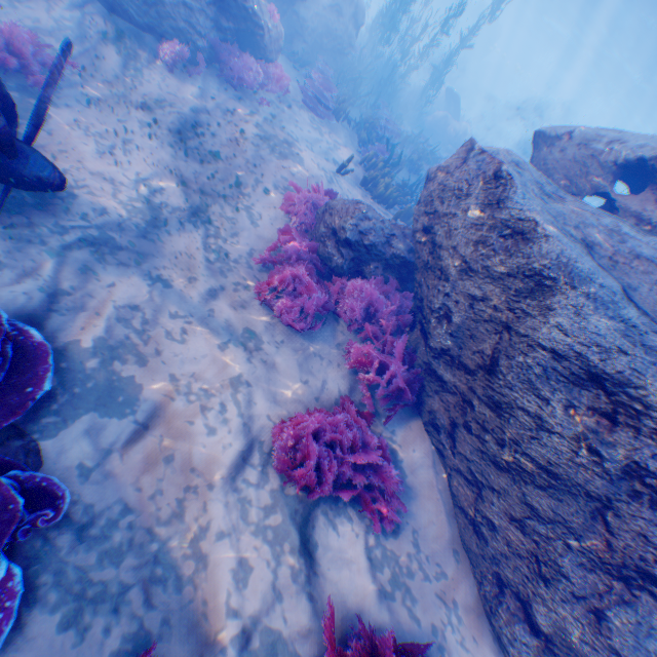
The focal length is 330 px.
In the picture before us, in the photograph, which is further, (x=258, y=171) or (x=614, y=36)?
(x=614, y=36)

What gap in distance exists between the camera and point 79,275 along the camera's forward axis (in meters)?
4.31

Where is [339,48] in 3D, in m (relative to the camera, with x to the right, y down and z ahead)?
(0.45, -11.56, 13.57)

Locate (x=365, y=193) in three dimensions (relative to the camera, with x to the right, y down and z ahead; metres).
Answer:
(1.19, -4.29, 10.43)

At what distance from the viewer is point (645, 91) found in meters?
31.6

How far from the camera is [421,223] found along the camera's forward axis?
6059mm

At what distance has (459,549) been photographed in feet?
15.5

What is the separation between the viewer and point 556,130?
22.8 feet

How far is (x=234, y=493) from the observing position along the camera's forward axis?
3.73m

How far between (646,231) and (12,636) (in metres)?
8.59

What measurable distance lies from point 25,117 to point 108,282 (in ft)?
11.5

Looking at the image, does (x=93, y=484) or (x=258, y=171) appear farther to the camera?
(x=258, y=171)

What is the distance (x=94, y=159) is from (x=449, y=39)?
178ft

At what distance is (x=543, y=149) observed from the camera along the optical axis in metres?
7.09

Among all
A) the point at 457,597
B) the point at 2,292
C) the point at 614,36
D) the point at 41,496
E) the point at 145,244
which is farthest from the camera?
the point at 614,36

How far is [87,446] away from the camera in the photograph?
329cm

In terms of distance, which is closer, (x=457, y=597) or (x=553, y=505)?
(x=553, y=505)

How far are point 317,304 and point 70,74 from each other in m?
6.82

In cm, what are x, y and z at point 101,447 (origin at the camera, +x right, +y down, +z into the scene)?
(-232, 121, 335)

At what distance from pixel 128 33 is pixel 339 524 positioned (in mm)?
11213

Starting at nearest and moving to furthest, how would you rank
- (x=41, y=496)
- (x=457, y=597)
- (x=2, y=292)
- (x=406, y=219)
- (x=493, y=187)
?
(x=41, y=496) → (x=2, y=292) → (x=457, y=597) → (x=493, y=187) → (x=406, y=219)

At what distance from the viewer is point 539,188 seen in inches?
205

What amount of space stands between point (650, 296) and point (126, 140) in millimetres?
8899
